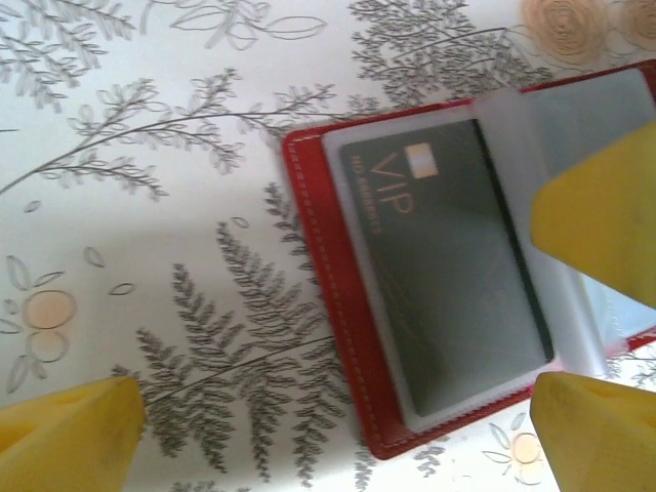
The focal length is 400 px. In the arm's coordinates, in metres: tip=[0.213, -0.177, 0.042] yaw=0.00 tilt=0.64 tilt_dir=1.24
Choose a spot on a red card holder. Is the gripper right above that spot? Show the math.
Red card holder: at (321, 278)
Where the gripper would land: (314, 372)
Gap right in the picture ~ 0.001 m
Gap up in the picture ~ 0.029 m
Picture right, in the arm's axes = (cos(yaw), sin(yaw)) = (cos(0.00), sin(0.00)) = (1.000, 0.000)
Picture up, in the arm's axes = (-sin(yaw), cos(yaw)) = (0.000, 1.000)
Move = gap right * picture right + gap up * picture up = 0.001 * (1.000, 0.000) + 0.029 * (0.000, 1.000) = (0.001, 0.029) m
Goal = tip + move = (0.213, -0.177) + (0.001, 0.029) = (0.214, -0.148) m
Length of the move = sqrt(0.001**2 + 0.029**2) = 0.029 m
Lined up (within 0.02 m)? 0.029 >= 0.02, so no
